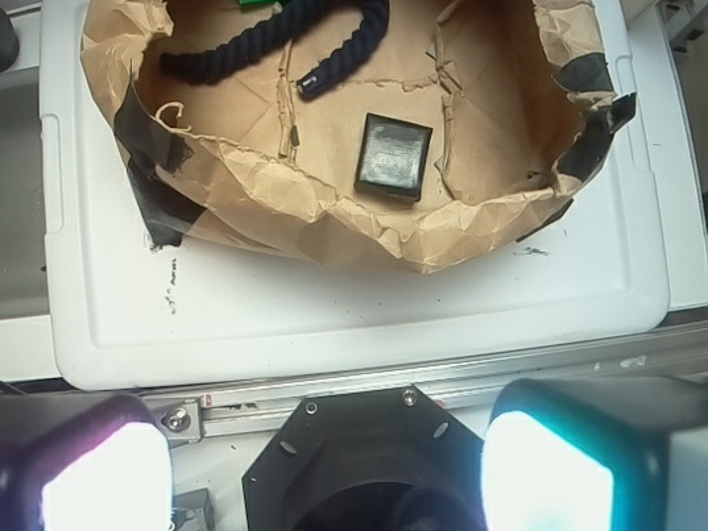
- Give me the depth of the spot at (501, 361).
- Roughly 28.2 cm.
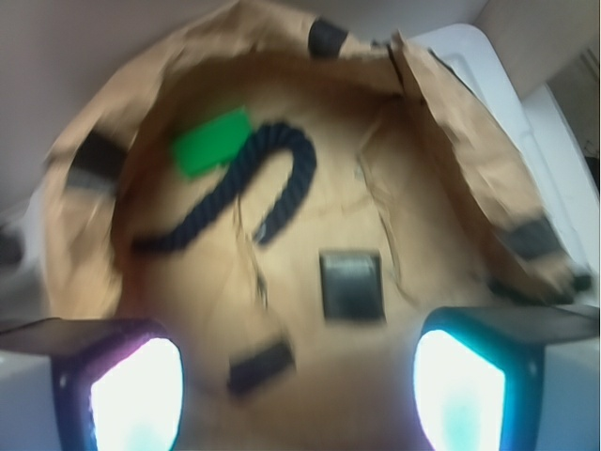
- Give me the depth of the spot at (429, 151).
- Roughly 22.7 cm.
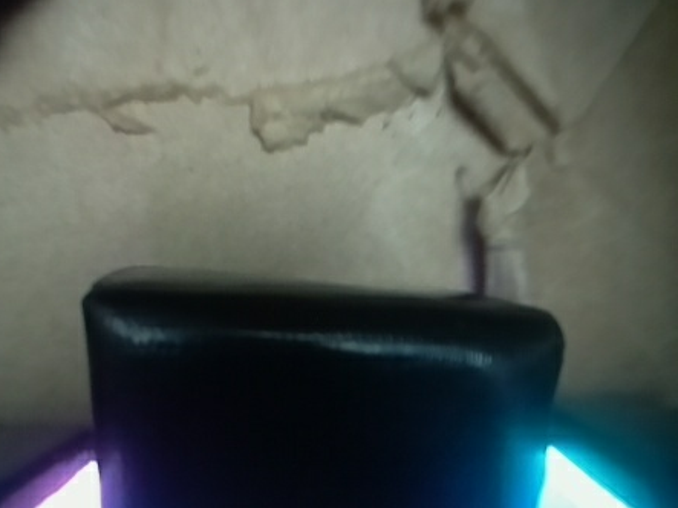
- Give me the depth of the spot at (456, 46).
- Roughly 6.4 cm.
